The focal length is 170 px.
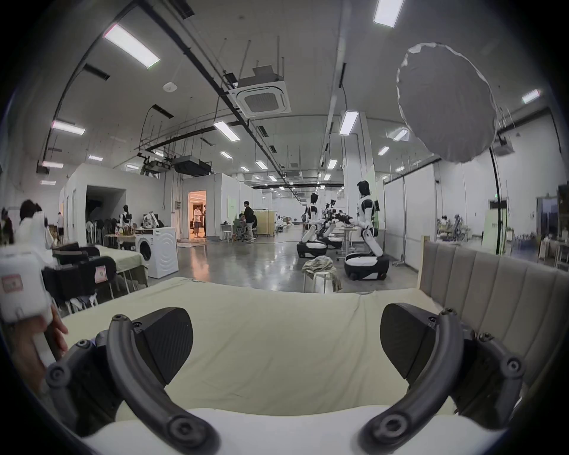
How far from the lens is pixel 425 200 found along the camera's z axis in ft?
6.952

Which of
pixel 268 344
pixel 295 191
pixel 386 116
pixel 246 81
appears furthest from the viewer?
pixel 295 191

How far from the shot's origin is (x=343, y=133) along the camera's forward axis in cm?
428.4

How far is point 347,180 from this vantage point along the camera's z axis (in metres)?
5.970

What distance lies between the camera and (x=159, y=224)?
2.599 meters

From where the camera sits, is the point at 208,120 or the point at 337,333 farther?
the point at 208,120

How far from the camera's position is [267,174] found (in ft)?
28.420

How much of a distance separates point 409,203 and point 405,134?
19.840 feet

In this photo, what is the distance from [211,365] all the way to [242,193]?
8749 mm

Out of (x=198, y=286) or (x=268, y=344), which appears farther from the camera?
(x=198, y=286)

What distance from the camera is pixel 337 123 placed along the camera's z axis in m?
6.241

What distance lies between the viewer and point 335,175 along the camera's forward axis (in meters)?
8.361

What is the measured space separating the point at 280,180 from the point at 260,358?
29.092 ft

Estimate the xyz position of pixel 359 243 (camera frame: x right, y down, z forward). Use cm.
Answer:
(262.4, 54.8, 556.0)

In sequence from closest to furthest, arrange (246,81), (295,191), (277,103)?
(246,81) → (277,103) → (295,191)

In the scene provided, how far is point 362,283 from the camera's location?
2297 millimetres

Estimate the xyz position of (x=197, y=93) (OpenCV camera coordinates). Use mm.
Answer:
(-2935, -4553, 4017)

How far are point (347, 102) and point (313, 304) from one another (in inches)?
270.26

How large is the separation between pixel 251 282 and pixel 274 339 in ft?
6.919

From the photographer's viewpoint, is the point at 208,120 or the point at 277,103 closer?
the point at 277,103

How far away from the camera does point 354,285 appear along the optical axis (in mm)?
2260

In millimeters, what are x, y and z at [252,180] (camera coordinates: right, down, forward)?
(-1875, -2743, 9509)

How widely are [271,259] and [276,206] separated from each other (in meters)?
4.589
